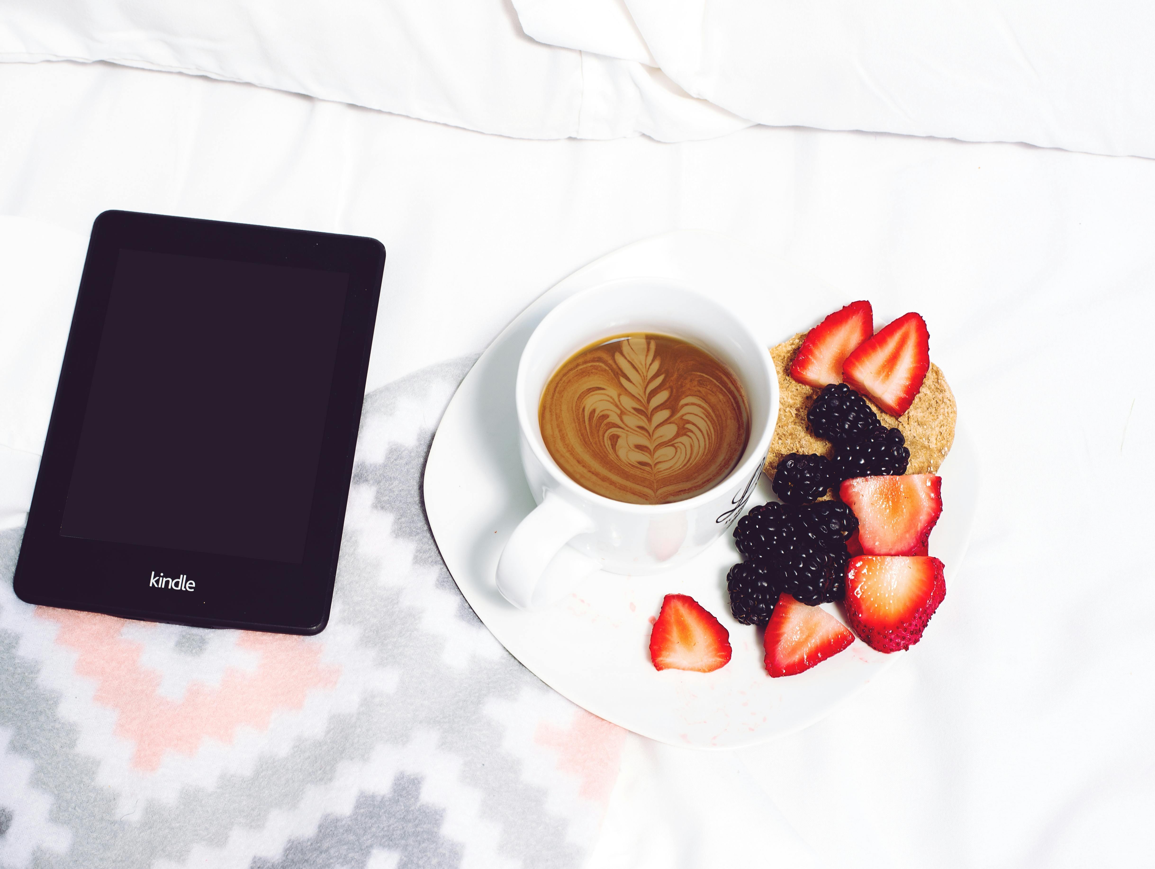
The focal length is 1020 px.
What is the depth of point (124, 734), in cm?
38.8
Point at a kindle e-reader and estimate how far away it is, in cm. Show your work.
Location: (206, 423)
Endpoints: (147, 617), (261, 229)
Size in pixels = √((261 − 147)² + (617 − 229)²) = 404 px
Real size ≈ 15.9 cm
Depth = focal length × real size / size in pixels = 1020 × 15.9 / 404 = 40.1 cm
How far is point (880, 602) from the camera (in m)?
0.370
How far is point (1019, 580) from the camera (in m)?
0.424
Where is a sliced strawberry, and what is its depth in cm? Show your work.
Location: (892, 364)
Endpoints: (871, 396), (921, 317)
Size in pixels = √((921 − 871)² + (396 − 317)²) = 93 px
Real size ≈ 3.6 cm
Depth = focal length × real size / size in pixels = 1020 × 3.6 / 93 = 39.5 cm
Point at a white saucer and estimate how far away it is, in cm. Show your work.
Location: (627, 606)
Endpoints: (581, 273), (706, 744)
Size in pixels = √((706 − 581)² + (744 − 273)²) = 487 px
Real size ≈ 18.6 cm
Depth = focal length × real size / size in pixels = 1020 × 18.6 / 487 = 39.0 cm
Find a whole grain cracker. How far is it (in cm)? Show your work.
Location: (911, 424)
Endpoints: (780, 408), (953, 427)
Size in pixels = √((953 − 780)² + (427 − 408)²) = 174 px
Real size ≈ 6.8 cm
Depth = focal length × real size / size in pixels = 1020 × 6.8 / 174 = 39.9 cm
